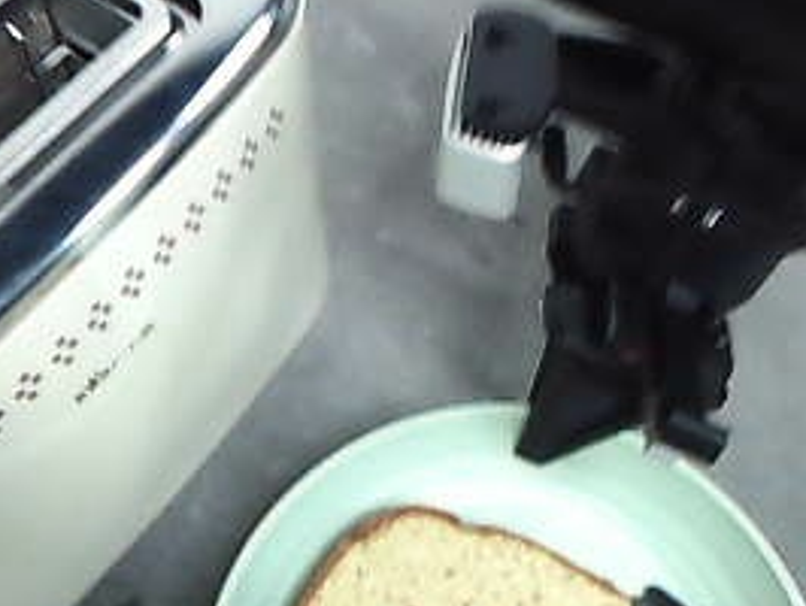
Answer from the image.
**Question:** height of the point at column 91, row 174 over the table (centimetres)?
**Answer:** Roughly 18.3 cm.

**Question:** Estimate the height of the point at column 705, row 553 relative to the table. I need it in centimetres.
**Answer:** Roughly 1.6 cm.

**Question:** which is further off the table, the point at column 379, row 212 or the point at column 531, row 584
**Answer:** The point at column 531, row 584.

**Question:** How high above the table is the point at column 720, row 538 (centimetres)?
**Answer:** Roughly 2.2 cm.

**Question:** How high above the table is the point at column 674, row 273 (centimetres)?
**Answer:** Roughly 11.9 cm.

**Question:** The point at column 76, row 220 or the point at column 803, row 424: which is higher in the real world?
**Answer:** The point at column 76, row 220.

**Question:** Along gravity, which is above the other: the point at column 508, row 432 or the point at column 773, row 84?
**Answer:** The point at column 773, row 84.

